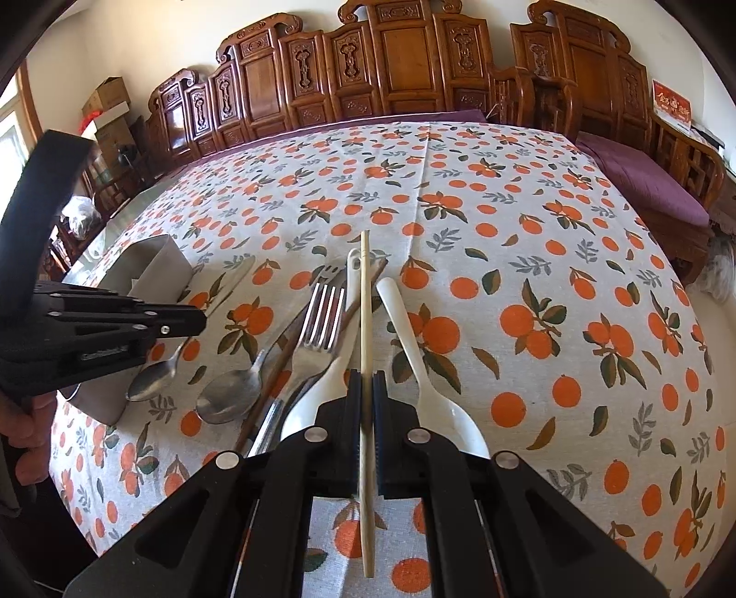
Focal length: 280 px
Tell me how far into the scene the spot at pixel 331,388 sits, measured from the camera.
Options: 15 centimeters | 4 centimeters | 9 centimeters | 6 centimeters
15 centimeters
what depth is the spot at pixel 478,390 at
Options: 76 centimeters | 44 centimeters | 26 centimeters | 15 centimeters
15 centimeters
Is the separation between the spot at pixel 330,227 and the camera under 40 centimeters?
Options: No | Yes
Yes
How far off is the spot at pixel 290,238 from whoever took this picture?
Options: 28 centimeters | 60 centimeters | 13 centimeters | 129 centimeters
28 centimeters
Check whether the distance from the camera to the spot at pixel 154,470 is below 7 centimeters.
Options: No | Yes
No
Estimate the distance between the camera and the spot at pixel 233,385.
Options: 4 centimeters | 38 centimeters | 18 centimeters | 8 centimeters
18 centimeters
